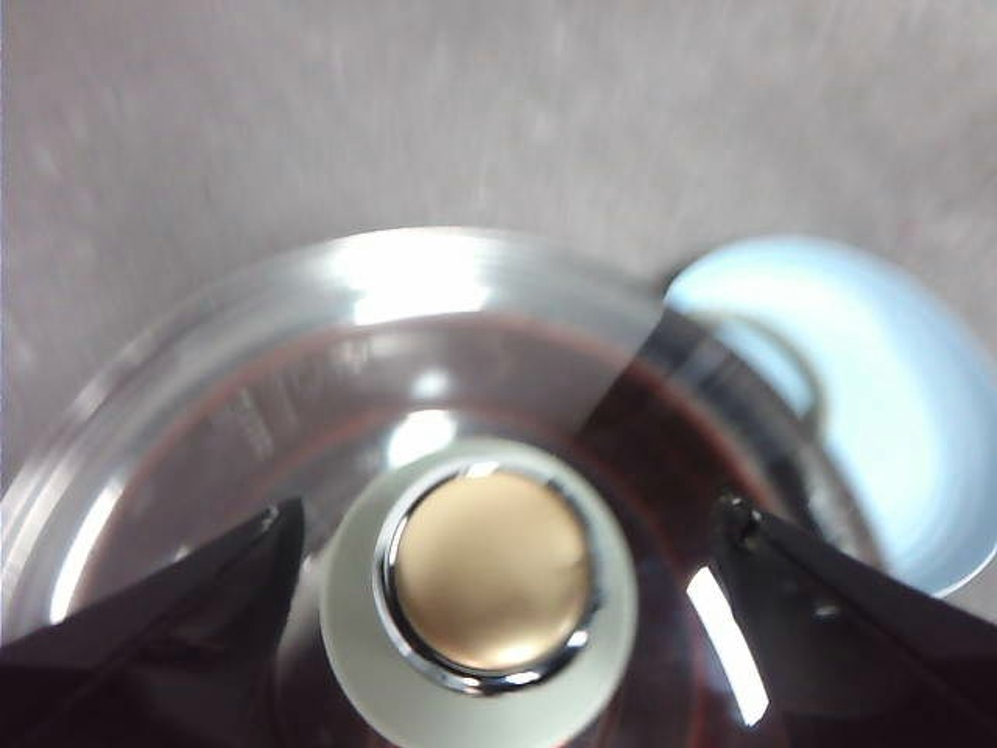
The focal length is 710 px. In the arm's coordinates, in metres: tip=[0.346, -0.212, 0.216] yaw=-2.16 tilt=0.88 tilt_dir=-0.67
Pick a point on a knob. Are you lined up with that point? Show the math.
Knob: at (486, 599)
Where the gripper would land, going straight down: (508, 523)
Error right in the picture ≈ -0.003 m
Error up in the picture ≈ -0.014 m
Picture right, in the arm's axes = (cos(yaw), sin(yaw)) = (cos(-2.16), sin(-2.16)) = (-0.556, -0.831)
Picture up, in the arm's axes = (-sin(yaw), cos(yaw)) = (0.831, -0.556)
Move = error right · picture right + error up · picture up = -0.003 · (-0.556, -0.831) + (-0.014) · (0.831, -0.556) = (-0.010, 0.010) m
New position = tip + move = (0.346, -0.212) + (-0.010, 0.010) = (0.336, -0.202) m
Distance to move = √((-0.010)² + 0.010²) = 0.014 m
Lined up (within 0.02 m)? 0.014 < 0.02, so yes
